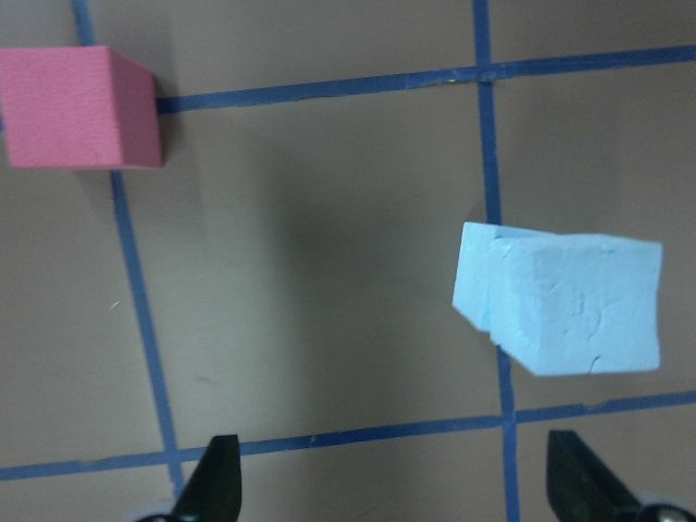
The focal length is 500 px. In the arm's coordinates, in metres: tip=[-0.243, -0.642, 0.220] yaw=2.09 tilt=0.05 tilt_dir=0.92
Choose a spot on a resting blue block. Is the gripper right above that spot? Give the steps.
Resting blue block: at (567, 301)
Spot straight below the gripper: (362, 295)
Offset right in the picture: about 0.097 m
Offset up in the picture: about 0.024 m
Picture right, in the arm's axes = (cos(yaw), sin(yaw)) = (cos(2.09), sin(2.09)) = (-0.496, 0.868)
Picture up, in the arm's axes = (-sin(yaw), cos(yaw)) = (-0.868, -0.496)
Move = offset right * picture right + offset up * picture up = 0.097 * (-0.496, 0.868) + 0.024 * (-0.868, -0.496) = (-0.069, 0.072) m
New position = tip + move = (-0.243, -0.642) + (-0.069, 0.072) = (-0.312, -0.570) m
Distance to move = sqrt((-0.069)^2 + 0.072^2) = 0.100 m
Lined up (within 0.02 m)? 0.100 >= 0.02, so no
